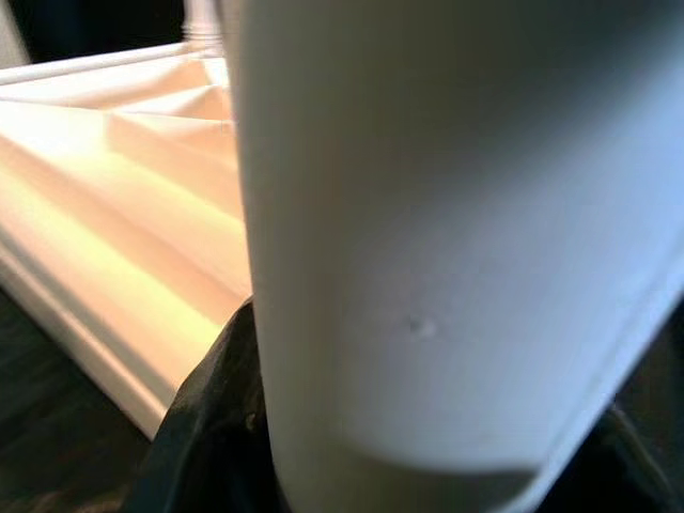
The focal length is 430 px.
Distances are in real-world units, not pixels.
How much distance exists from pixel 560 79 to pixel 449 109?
0.035ft

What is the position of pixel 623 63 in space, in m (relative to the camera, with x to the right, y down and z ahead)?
(0.027, -0.018, 0.041)

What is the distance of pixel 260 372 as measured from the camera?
65mm

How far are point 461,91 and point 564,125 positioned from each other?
1.1 cm

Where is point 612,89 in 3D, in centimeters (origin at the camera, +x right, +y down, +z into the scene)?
(2.7, -1.6, 4.2)

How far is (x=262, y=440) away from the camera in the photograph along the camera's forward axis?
60 millimetres

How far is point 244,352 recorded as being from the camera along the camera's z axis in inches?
2.66

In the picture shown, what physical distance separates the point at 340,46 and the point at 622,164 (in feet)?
0.108

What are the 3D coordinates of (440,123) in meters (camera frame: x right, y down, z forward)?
(0.010, -0.013, 0.043)

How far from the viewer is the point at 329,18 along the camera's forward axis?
0.041 metres

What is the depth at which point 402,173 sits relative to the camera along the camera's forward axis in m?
0.046

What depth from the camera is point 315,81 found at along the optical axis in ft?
0.140

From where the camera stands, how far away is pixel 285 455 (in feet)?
0.198

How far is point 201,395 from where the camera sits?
61mm

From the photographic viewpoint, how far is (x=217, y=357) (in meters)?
0.067

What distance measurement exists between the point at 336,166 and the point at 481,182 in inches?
0.61
